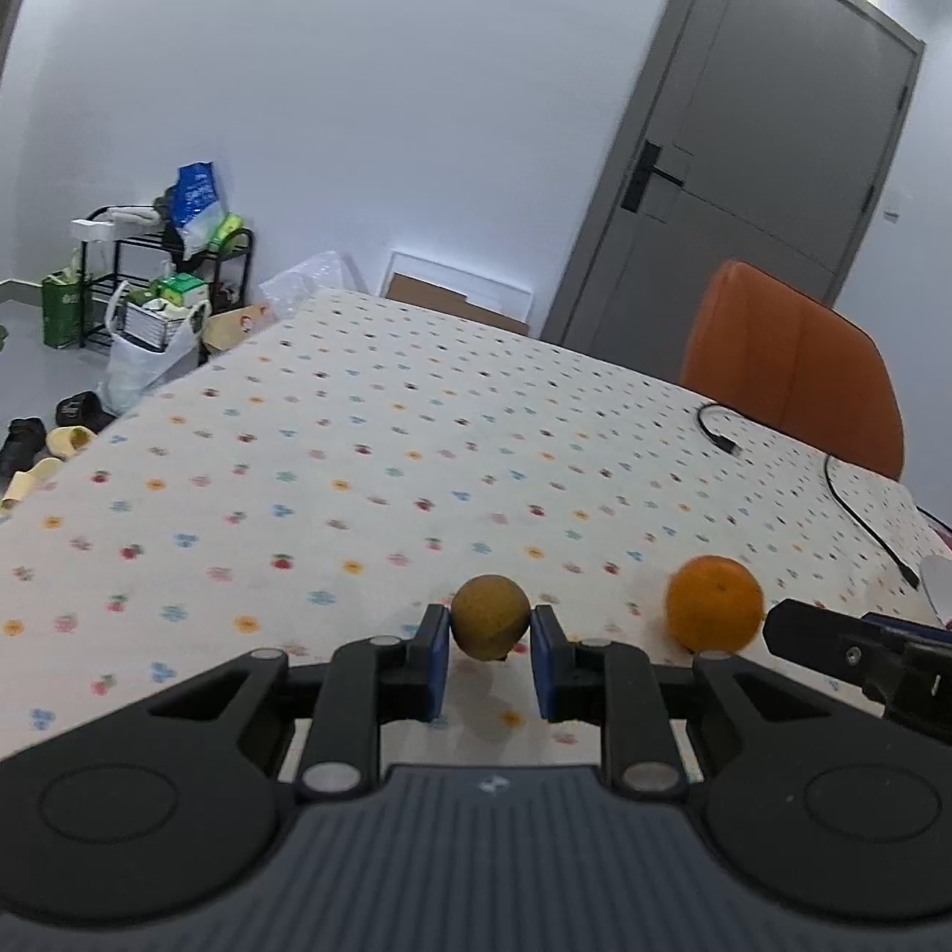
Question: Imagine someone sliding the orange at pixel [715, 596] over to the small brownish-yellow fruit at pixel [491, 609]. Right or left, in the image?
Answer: left

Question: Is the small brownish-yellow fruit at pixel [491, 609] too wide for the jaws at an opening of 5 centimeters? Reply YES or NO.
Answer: NO

